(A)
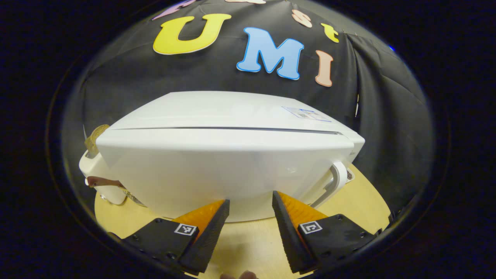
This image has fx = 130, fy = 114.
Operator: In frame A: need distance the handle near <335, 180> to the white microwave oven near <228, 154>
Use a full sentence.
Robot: As the crow flies, the handle near <335, 180> to the white microwave oven near <228, 154> is 155 mm.
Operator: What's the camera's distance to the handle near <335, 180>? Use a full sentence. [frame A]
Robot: The handle near <335, 180> lies at roughly 136 mm from the camera.
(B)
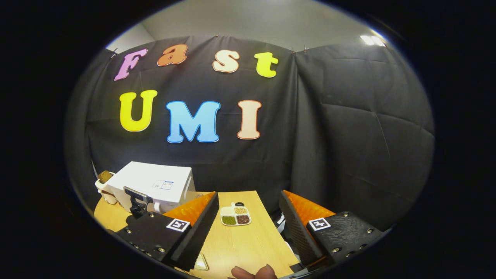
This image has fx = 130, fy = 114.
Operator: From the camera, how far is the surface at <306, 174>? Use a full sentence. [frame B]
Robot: The surface at <306, 174> has a depth from the camera of 744 mm.
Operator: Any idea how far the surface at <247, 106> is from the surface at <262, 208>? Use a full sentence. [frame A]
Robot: The Euclidean distance from the surface at <247, 106> to the surface at <262, 208> measures 208 mm.
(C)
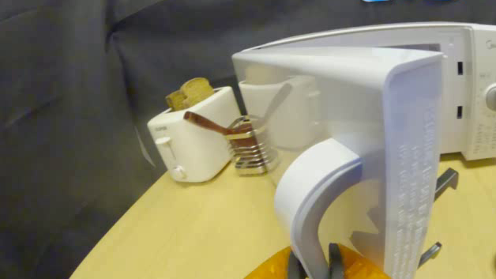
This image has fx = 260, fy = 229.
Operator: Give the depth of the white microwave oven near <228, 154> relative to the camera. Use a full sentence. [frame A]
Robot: The camera is separated from the white microwave oven near <228, 154> by 100 mm.
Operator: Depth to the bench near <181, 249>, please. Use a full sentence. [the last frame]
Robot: From where the picture was taken, the bench near <181, 249> is about 376 mm away.
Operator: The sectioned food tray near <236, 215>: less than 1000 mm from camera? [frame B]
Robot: yep
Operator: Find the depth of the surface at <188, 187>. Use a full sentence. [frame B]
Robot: The distance from the camera to the surface at <188, 187> comes out to 496 mm.
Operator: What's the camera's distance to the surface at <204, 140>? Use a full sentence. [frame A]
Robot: From the lens, the surface at <204, 140> is about 95 mm away.
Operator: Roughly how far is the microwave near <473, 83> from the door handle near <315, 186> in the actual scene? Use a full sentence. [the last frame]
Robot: Going straight from the microwave near <473, 83> to the door handle near <315, 186> covers 337 mm.
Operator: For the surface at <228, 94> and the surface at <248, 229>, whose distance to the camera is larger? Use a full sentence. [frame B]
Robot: Of the surface at <228, 94> and the surface at <248, 229>, the camera is farther from the surface at <228, 94>.
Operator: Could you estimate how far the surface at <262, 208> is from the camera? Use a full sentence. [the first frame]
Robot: The depth of the surface at <262, 208> is 187 mm.
